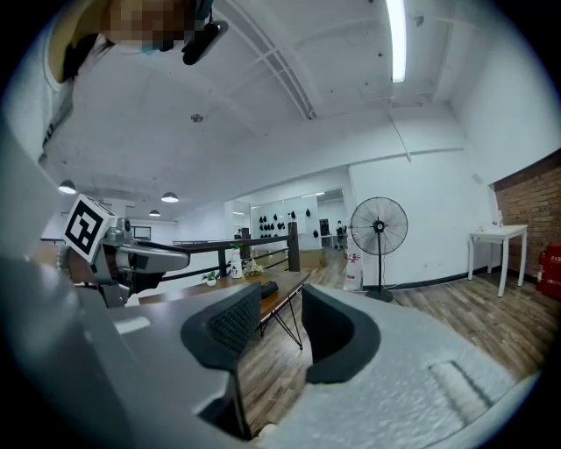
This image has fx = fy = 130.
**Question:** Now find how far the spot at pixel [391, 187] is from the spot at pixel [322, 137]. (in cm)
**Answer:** About 146.1 cm

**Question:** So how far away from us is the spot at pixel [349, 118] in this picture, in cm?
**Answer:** About 186.2 cm

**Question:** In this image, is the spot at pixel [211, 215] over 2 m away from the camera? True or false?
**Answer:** True

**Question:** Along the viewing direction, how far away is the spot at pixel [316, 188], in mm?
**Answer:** About 3831 mm

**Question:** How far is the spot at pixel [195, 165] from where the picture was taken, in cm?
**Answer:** About 328.9 cm

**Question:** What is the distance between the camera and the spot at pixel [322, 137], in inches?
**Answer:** About 83.4 in

